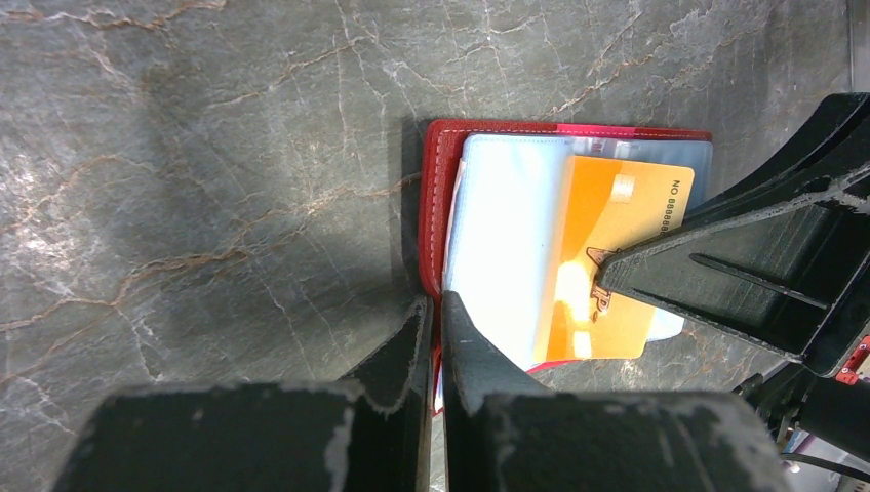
[request] Is the orange credit card located at the right of the gripper, in this picture? Answer yes or no.
[reply] Yes.
[request] How far ahead of your fingertips is the orange credit card, counting only the way the gripper faces (inches)?
[reply] 1.6 in.
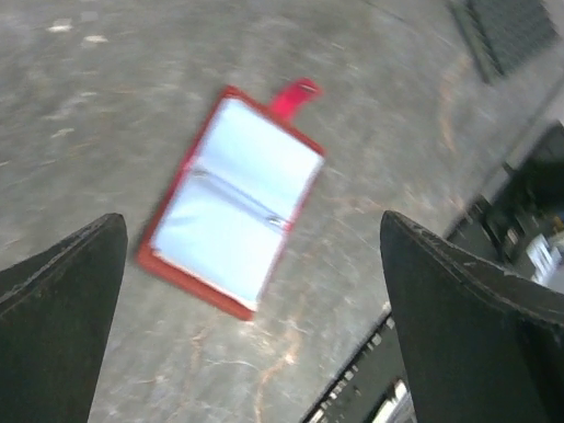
[request] Is the red card holder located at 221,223 located at the right of the gripper, in this picture? Answer yes or no.
[reply] No.
[request] How far ahead of your fingertips is the red card holder, counting only the way the gripper faces (inches)?
[reply] 4.4 in.
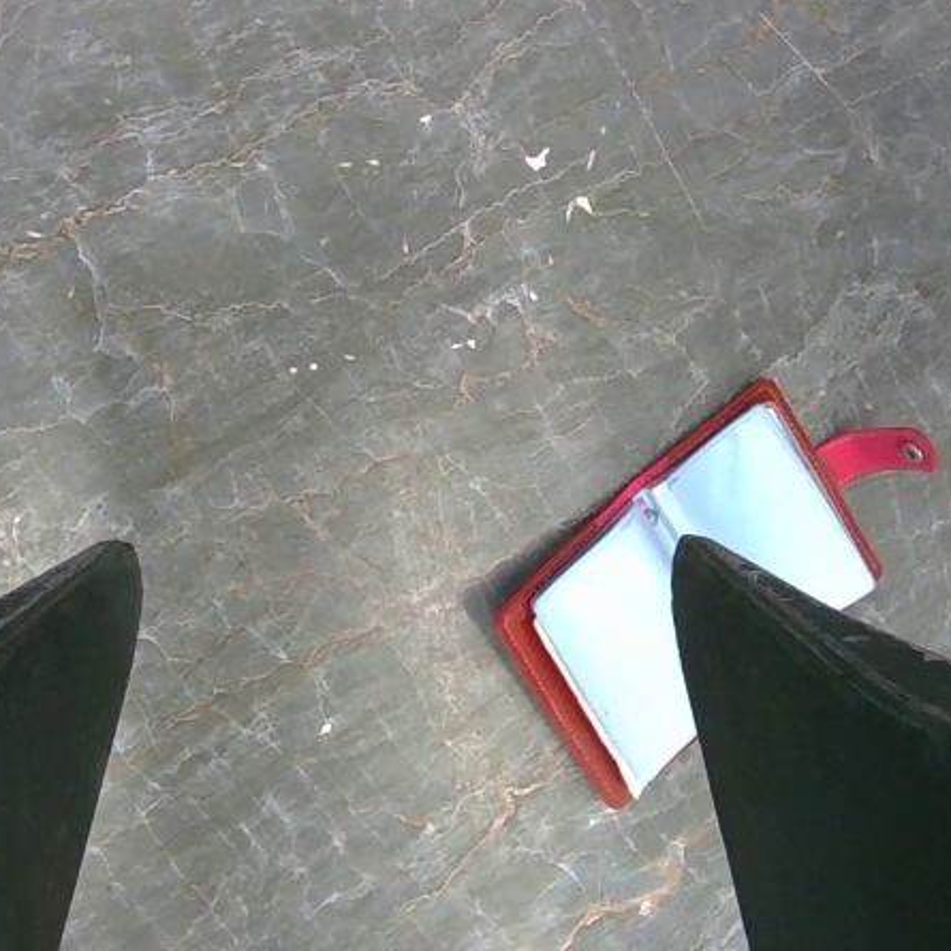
[request] Is the red card holder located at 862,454 located at the right of the gripper, in this picture? Answer yes or no.
[reply] Yes.
[request] How far ahead of your fingertips is the red card holder, counting only the way the gripper faces (inches)?
[reply] 6.6 in.
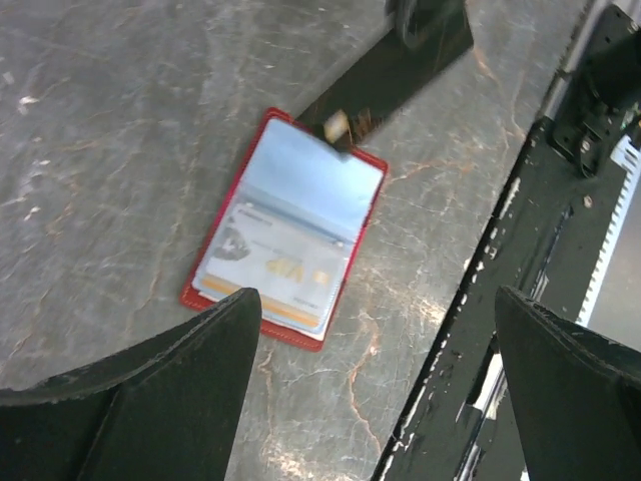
[request] Is the red holder located at 192,300 located at the right of the gripper, in this picture? Answer yes or no.
[reply] No.
[request] How far ahead of your fingertips is the card holder located at 332,214, counting only the way the gripper faces (inches)?
[reply] 5.7 in.
